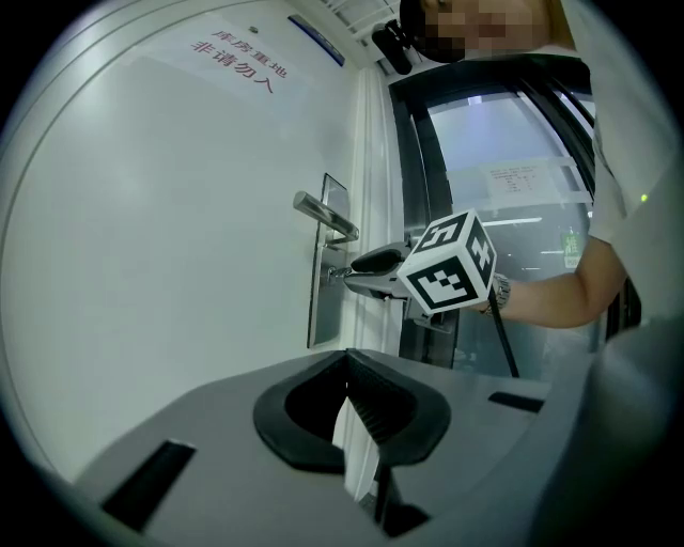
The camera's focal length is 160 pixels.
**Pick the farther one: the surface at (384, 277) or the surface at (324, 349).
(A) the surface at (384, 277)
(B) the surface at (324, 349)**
B

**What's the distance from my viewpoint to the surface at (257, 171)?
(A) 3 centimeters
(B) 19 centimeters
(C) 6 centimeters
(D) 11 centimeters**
B

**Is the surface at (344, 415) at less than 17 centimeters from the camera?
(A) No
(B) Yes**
A

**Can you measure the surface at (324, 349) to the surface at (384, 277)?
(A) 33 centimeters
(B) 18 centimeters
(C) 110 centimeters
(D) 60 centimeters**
B

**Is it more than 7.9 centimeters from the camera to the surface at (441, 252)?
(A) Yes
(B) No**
A

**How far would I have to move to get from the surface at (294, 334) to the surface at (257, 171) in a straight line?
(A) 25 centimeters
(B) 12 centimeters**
A

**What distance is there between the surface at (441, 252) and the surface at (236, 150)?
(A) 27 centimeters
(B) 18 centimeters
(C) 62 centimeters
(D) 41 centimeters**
A

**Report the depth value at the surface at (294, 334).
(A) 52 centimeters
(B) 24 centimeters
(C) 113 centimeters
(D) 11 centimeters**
B

